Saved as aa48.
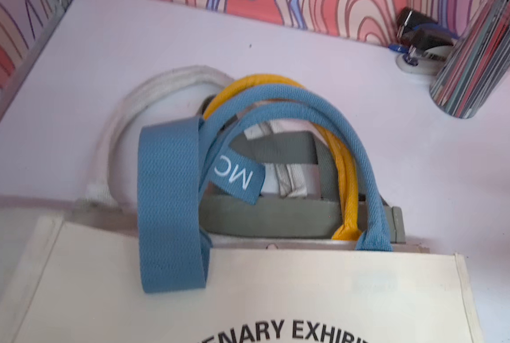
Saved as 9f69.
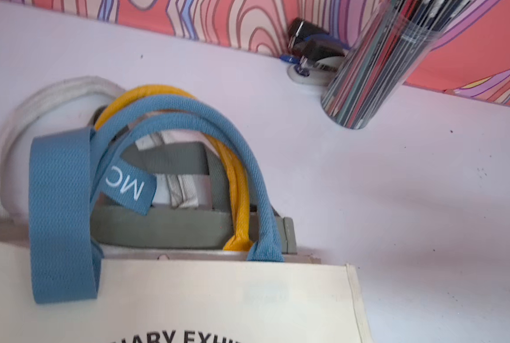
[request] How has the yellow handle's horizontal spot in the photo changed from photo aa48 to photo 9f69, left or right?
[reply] left
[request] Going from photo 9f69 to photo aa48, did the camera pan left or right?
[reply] left
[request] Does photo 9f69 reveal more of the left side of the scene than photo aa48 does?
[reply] no
